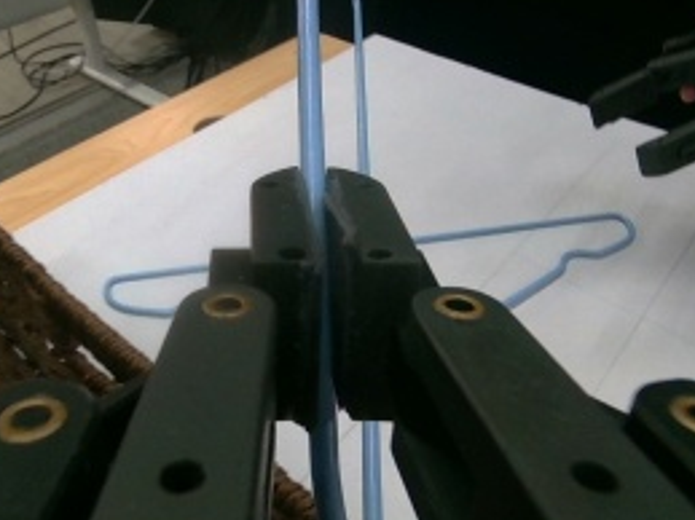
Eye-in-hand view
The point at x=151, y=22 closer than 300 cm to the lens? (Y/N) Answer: Y
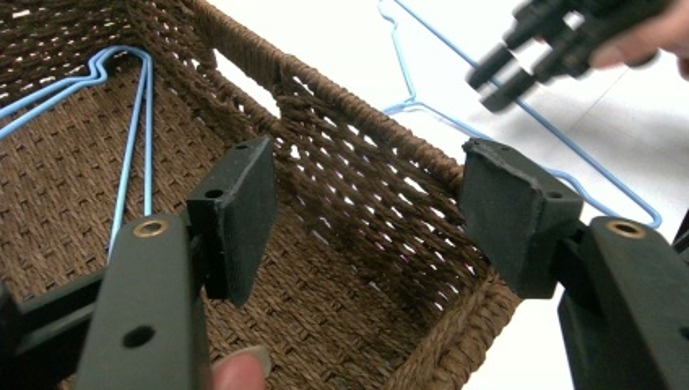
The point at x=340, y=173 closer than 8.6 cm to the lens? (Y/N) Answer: N
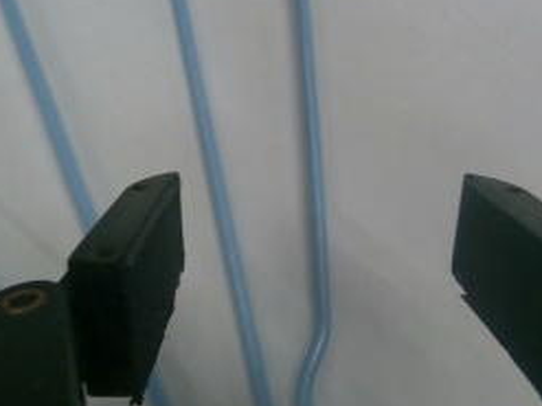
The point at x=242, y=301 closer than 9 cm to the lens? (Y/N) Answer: N
